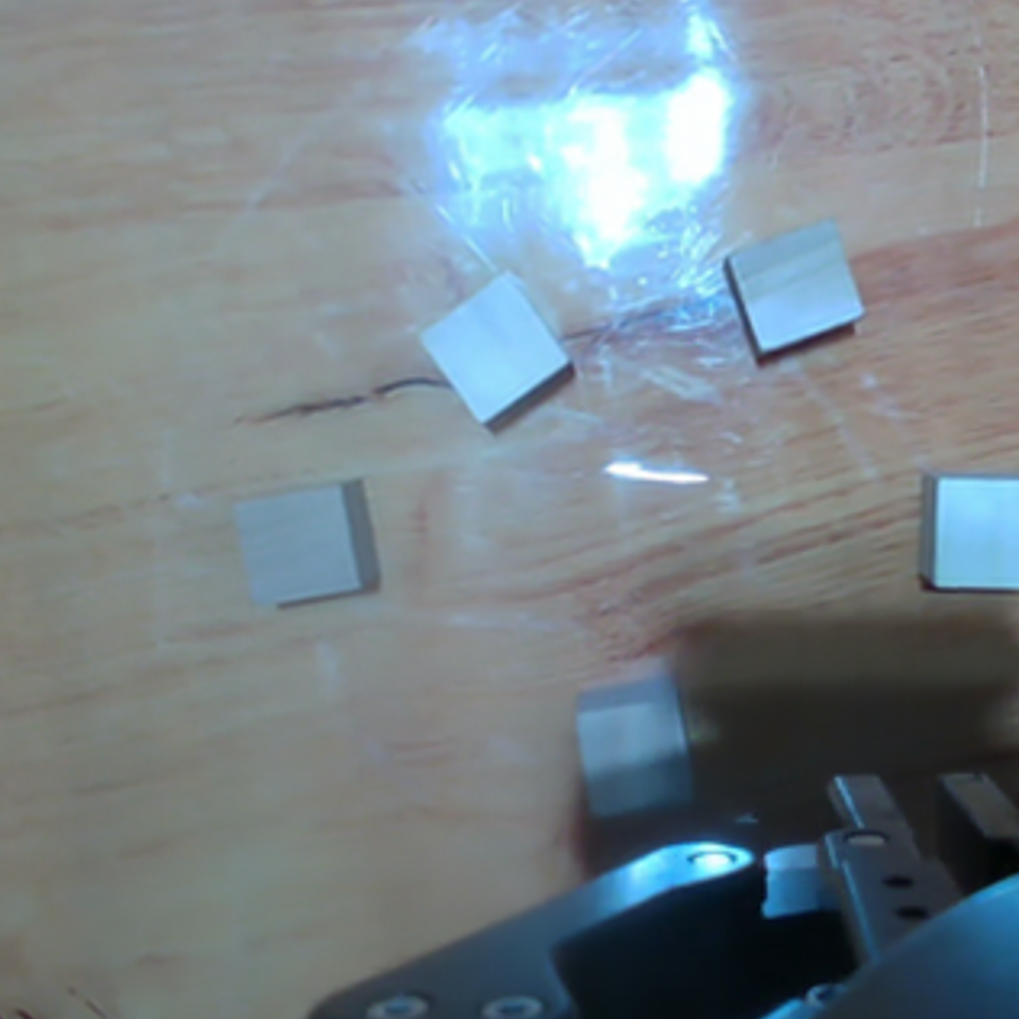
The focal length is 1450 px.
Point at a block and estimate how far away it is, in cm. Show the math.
Pixel: (307, 536)
Edges: (243, 557), (373, 533)
Size in the image = sqrt((373 - 243)^2 + (557 - 533)^2) = 132 px
Actual size: about 3.5 cm
Depth = focal length * actual size / size in the image = 1450 * 3.5 / 132 = 38.4 cm
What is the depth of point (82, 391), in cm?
42.0
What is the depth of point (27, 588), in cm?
42.4
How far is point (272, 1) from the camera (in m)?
0.412
